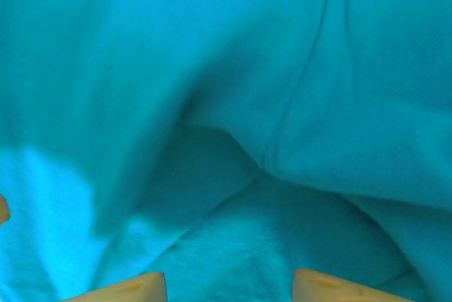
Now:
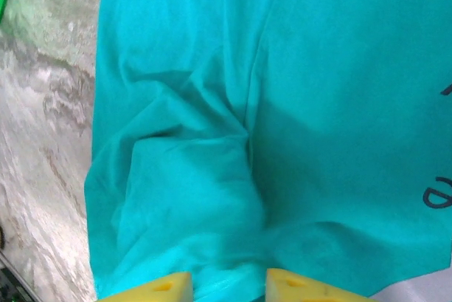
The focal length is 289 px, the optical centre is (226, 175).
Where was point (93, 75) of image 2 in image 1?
out of view
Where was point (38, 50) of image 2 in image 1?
out of view
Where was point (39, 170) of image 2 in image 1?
out of view
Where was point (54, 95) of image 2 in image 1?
out of view
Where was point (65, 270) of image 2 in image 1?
out of view
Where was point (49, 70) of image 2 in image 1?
out of view
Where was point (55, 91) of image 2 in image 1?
out of view
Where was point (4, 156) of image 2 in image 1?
out of view
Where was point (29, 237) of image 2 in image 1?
out of view
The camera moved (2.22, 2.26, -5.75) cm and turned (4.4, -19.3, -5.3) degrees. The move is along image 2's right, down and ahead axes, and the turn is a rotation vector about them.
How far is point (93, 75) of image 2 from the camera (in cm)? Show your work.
In image 1: out of view, so can't triangulate
Depth ≈ 28.5 cm
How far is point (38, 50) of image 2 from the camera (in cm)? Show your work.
In image 1: out of view, so can't triangulate
Depth ≈ 35.4 cm
